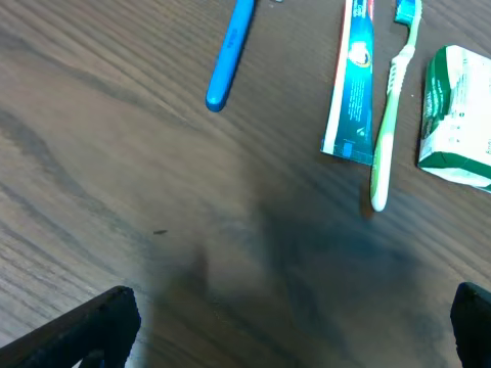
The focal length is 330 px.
Which half, top or bottom, does the green-white packet at (x=471, y=119) occupy after the frame is given a three-quarter turn anticlockwise?
Answer: bottom
If I put my fingers on the right side of the green toothbrush at (x=392, y=102), from the camera's view, are they between the green toothbrush at (x=392, y=102) and the blue razor at (x=231, y=55)?
Answer: no
Splitting the image with a vertical line between the green-white packet at (x=471, y=119) and the green toothbrush at (x=392, y=102), is the green-white packet at (x=471, y=119) in the left or right part?
Answer: right
Would turning the camera left swing it away from or toward the toothpaste tube at (x=356, y=86)?
Answer: away from
Moving the toothpaste tube at (x=356, y=86) only sideways to close the gap with the blue razor at (x=231, y=55), does it go right or left?
Answer: left
